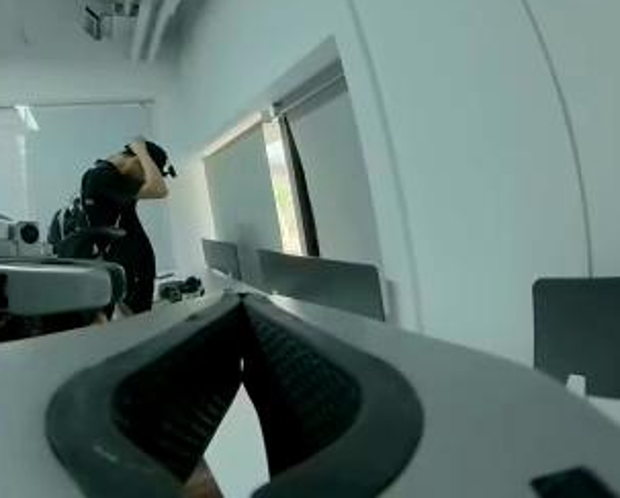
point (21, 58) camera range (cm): 151
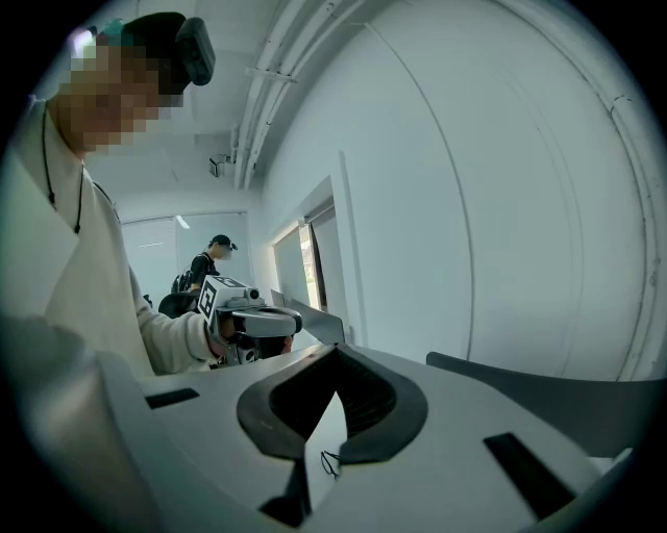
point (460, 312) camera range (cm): 39
